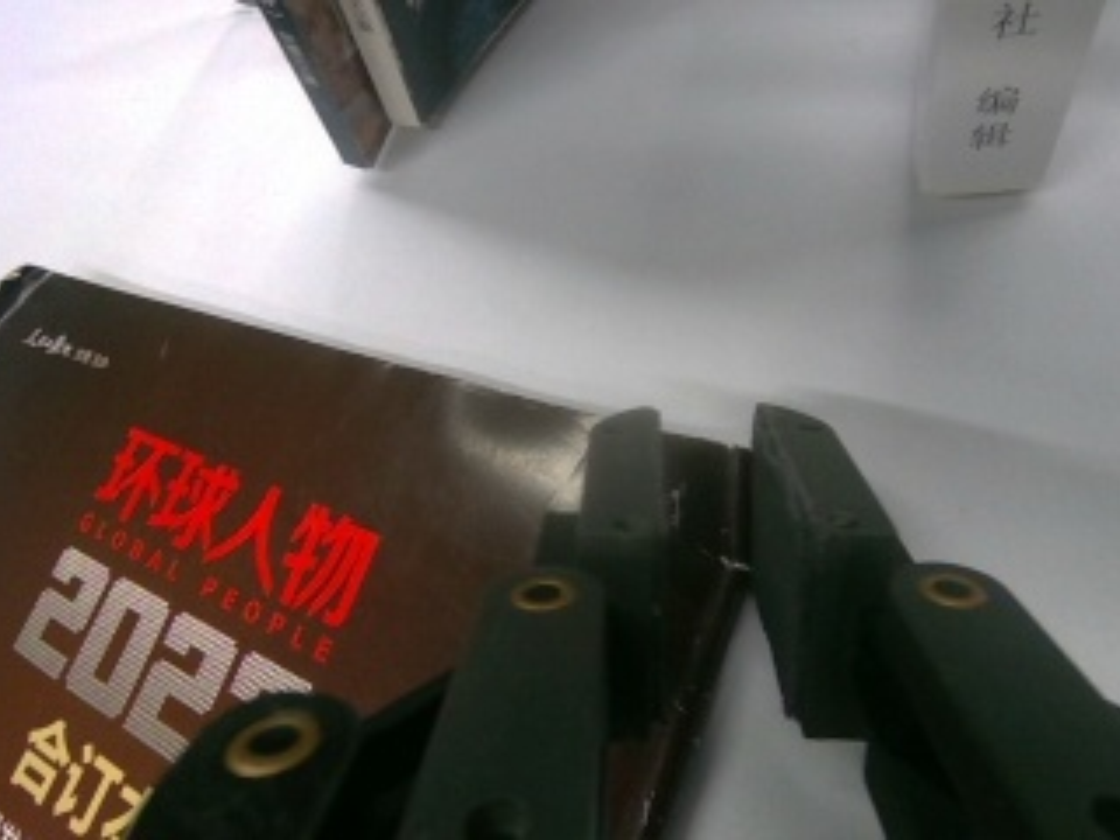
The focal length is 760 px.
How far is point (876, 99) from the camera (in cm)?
12.8
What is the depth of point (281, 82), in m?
0.199
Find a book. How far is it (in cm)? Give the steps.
Pixel: (344, 103)
Edges: (304, 90), (362, 58)
Size in pixels = sqrt((362 - 304)^2 + (90 - 58)^2) = 66 px
Real size ≈ 1.2 cm
Depth = focal length * real size / size in pixels = 760 * 1.2 / 66 = 13.8 cm
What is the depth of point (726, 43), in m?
0.145
